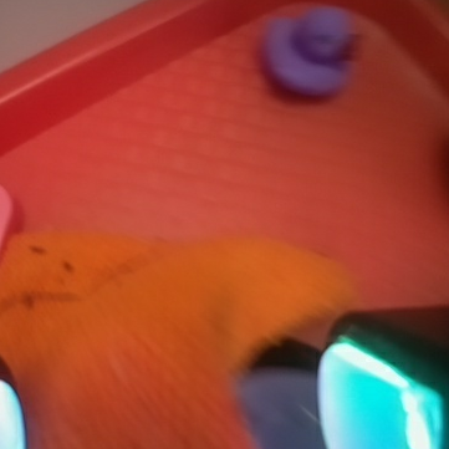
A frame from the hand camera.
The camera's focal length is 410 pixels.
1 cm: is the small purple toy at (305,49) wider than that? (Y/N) Y
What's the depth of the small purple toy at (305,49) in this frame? 14.1 cm
